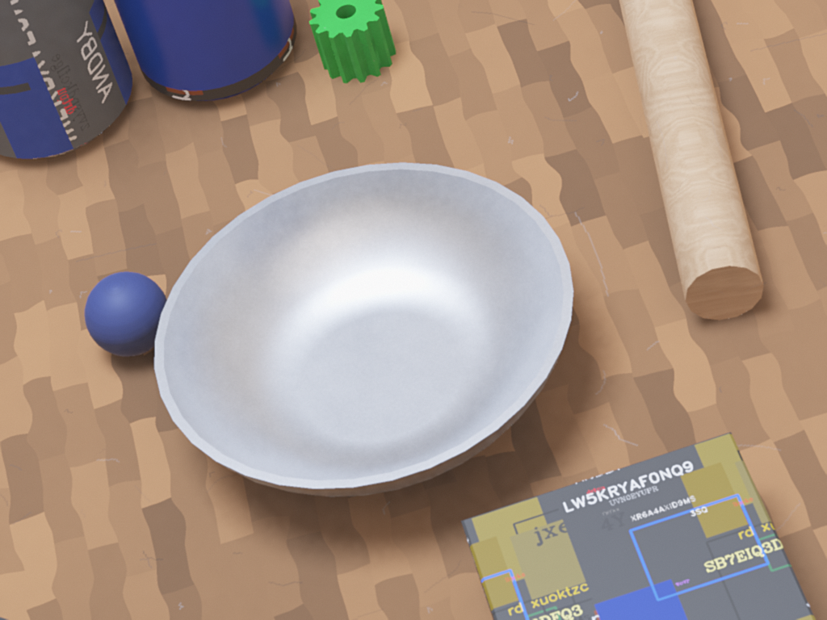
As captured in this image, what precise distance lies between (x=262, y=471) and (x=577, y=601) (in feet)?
0.396

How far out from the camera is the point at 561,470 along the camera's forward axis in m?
0.771

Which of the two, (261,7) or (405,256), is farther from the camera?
(261,7)

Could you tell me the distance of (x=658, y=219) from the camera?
83.3 centimetres

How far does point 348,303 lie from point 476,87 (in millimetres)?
109

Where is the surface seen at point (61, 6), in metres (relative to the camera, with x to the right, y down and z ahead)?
(-0.122, -0.106, 0.868)

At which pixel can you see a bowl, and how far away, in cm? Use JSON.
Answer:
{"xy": [364, 328], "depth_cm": 82.2}

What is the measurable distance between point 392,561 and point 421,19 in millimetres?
245

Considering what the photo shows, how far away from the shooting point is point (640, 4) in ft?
2.851

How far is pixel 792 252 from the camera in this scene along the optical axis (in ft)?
2.661

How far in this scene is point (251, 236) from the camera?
827 millimetres

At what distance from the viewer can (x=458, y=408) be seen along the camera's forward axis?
791mm

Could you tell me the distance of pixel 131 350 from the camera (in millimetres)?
827

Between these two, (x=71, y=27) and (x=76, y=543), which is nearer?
(x=76, y=543)

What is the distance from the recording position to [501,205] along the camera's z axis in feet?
2.657

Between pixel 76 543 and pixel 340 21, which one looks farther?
pixel 340 21

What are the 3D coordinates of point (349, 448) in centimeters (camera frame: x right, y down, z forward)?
(-2.0, 4.4, 78.9)

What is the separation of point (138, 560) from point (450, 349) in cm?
12.1

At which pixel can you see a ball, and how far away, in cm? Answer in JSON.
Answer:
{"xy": [124, 313], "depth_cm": 82.0}
